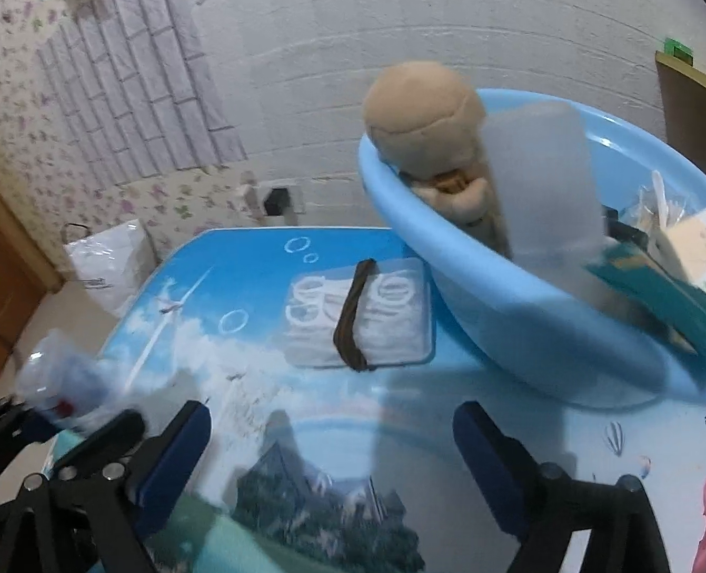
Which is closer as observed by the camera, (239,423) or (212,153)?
(239,423)

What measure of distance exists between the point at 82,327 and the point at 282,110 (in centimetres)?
128.5

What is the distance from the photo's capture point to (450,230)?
0.283 ft

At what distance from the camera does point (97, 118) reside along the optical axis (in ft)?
1.99

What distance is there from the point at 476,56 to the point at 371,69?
0.629ft

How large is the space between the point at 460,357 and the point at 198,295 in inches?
7.67

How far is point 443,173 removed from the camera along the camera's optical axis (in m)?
0.11

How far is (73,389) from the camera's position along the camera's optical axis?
0.09 metres

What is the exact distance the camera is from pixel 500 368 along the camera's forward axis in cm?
15.5

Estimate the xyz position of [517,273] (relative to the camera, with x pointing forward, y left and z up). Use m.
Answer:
(0.072, -0.040, 0.004)

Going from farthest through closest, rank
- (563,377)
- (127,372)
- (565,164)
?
(127,372)
(563,377)
(565,164)

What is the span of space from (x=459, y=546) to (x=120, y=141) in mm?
1046

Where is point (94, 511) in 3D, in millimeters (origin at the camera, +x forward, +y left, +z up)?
(41, 58, -50)

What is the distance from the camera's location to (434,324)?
7.15 inches

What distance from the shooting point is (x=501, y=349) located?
131 millimetres

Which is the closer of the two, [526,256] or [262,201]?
[526,256]

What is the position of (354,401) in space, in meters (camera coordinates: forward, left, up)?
(0.156, -0.001, -0.058)

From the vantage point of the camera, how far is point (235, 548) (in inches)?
4.18

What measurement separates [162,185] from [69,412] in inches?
35.22

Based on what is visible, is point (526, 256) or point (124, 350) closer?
point (526, 256)

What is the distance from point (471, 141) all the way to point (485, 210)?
1.12 inches

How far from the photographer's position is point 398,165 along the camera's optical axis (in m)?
0.11

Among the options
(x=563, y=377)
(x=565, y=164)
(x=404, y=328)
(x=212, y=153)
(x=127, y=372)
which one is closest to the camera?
(x=565, y=164)
